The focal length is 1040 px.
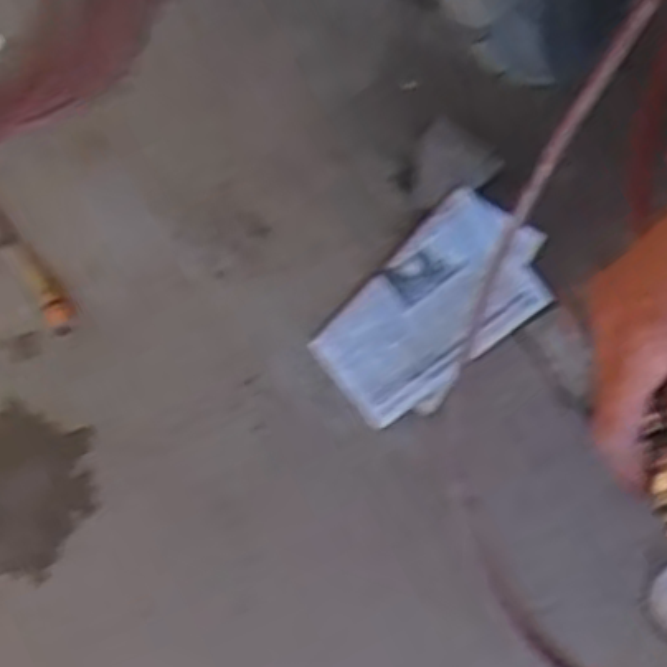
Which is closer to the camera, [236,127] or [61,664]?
[61,664]

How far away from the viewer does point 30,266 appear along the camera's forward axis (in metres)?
1.289

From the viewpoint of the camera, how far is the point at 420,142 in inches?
53.47

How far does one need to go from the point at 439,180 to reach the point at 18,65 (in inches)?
21.35

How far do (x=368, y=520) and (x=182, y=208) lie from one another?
0.450 metres

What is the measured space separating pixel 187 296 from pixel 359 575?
40.4 centimetres

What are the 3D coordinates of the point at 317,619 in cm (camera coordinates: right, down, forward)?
(-1.8, 32.5, 114.9)

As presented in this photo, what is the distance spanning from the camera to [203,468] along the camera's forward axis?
1231 millimetres

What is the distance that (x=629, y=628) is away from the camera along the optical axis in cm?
116.7

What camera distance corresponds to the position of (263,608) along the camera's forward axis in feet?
3.812

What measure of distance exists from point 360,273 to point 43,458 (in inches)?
17.55

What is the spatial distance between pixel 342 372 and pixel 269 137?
1.007 ft

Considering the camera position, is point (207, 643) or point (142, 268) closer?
point (207, 643)

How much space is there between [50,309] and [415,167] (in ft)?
1.585

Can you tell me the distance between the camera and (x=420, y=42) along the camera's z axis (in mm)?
1386

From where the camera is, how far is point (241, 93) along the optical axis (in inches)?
52.84

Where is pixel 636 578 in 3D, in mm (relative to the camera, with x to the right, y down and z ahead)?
(351, 284, 1185)

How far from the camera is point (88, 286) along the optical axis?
1294mm

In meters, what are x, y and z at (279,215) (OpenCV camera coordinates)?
(-0.067, -0.141, 1.325)

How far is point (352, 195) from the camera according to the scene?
4.373ft
